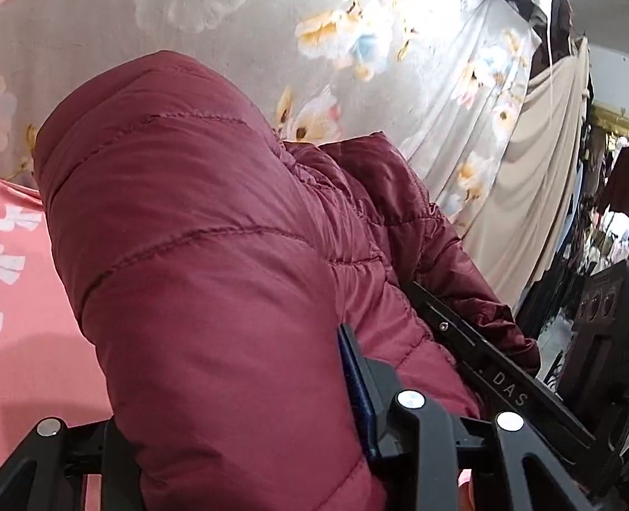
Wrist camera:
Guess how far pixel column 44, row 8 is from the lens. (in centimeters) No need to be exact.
31 cm.
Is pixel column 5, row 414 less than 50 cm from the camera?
Yes.
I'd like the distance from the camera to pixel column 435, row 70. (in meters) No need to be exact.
0.87 m.
